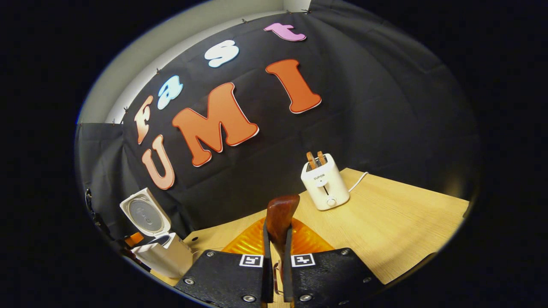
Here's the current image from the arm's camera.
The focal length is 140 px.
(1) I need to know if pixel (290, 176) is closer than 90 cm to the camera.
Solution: yes
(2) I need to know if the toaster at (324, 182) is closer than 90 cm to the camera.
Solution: yes
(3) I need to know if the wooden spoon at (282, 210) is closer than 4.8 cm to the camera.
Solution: no
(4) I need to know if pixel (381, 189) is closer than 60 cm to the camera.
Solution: yes
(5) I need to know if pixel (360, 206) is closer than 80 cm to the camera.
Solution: yes
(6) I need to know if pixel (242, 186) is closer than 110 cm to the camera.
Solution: yes
